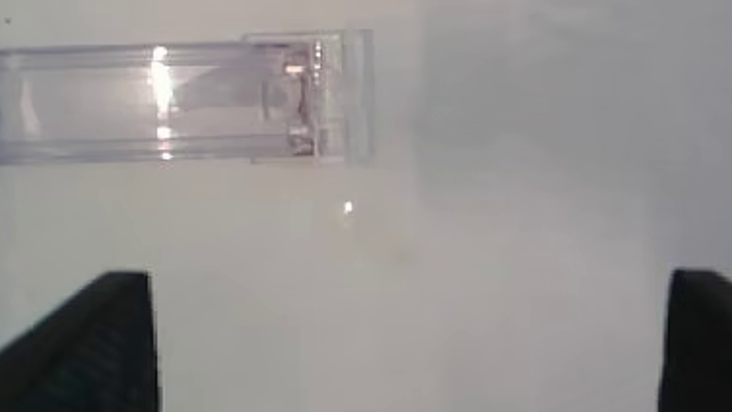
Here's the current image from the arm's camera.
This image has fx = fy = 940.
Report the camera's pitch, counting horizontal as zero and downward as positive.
approx. 75 deg
